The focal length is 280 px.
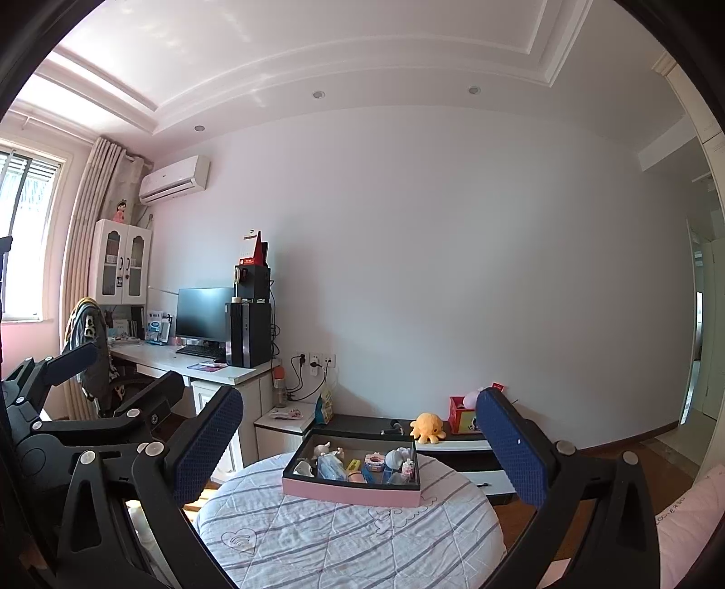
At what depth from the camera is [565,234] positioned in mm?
1473

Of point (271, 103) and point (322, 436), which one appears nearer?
point (322, 436)

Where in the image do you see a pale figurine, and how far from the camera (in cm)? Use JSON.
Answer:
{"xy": [322, 449], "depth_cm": 63.2}

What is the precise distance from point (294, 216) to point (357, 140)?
0.714 m

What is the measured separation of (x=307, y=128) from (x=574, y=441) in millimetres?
3111

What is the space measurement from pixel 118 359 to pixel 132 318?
0.713 meters

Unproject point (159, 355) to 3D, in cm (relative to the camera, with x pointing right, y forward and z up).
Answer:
(-134.2, 153.9, -30.9)

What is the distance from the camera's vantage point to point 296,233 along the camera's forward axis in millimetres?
1785

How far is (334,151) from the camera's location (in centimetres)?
174.9

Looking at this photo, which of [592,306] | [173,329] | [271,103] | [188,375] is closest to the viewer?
[188,375]

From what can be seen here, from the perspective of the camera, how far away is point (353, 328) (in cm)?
171.0

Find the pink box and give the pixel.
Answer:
(351, 470)

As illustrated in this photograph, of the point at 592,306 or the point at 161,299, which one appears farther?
the point at 161,299

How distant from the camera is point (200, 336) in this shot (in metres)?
1.720

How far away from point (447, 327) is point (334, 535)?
55.32 inches

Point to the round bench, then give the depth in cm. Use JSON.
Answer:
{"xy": [349, 539], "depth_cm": 36.1}

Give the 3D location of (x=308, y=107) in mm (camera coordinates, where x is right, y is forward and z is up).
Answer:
(-365, 1687, 1538)

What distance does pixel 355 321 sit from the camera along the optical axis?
1.707 metres

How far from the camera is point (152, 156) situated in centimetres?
199.4

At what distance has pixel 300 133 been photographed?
1.796m
